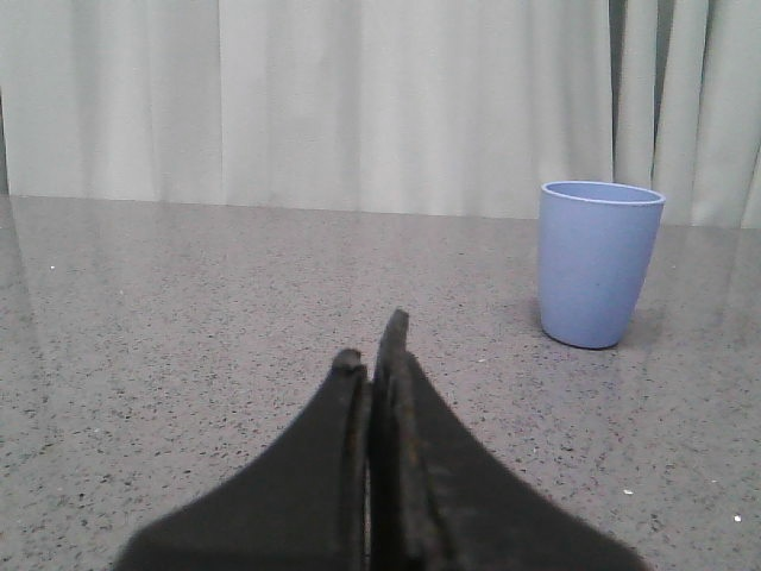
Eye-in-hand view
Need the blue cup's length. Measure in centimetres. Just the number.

12.1

